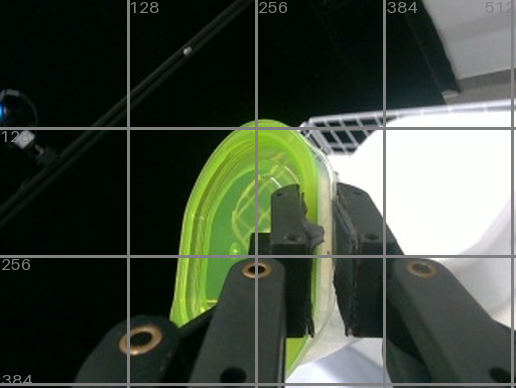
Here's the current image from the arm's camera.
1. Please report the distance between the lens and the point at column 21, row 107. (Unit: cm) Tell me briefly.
Roughly 98.6 centimeters.
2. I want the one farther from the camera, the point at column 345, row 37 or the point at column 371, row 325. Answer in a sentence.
The point at column 345, row 37 sits farther back.
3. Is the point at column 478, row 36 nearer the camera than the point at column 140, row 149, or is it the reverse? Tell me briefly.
Going with the point at column 140, row 149.
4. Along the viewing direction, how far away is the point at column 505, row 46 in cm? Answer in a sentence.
The point at column 505, row 46 sits about 144.2 centimeters away.
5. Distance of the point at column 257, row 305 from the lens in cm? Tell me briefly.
6.3 centimeters, roughly.
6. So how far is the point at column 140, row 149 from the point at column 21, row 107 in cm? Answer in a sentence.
It's about 31.7 centimeters.
